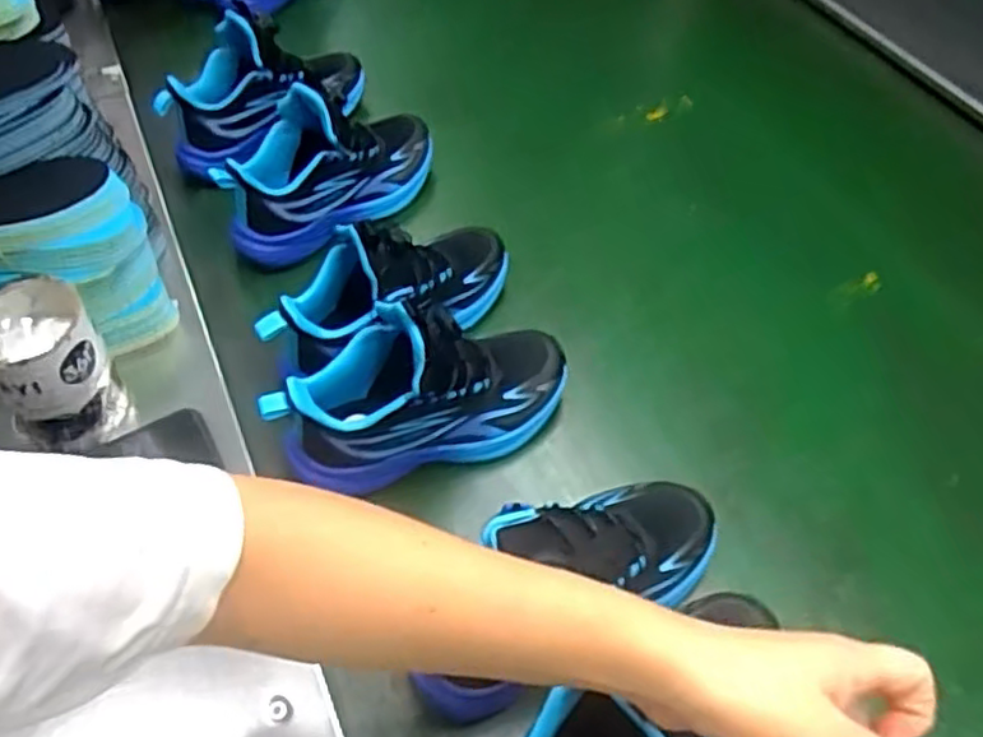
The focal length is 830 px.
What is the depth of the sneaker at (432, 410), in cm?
61.4
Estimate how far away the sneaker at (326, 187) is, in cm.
77.1
